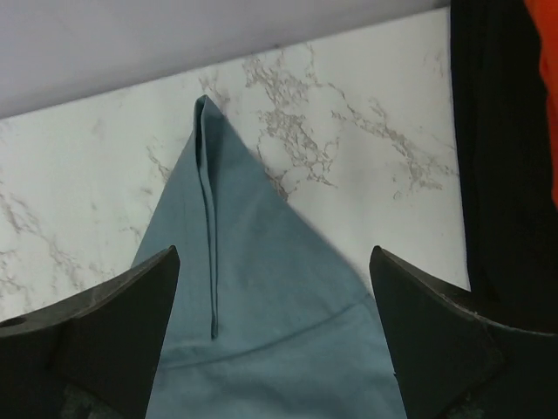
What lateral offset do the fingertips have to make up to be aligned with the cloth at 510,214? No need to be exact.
Maybe 15 cm right.
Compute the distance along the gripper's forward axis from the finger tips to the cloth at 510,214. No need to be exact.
Roughly 5 cm ahead of the tips.
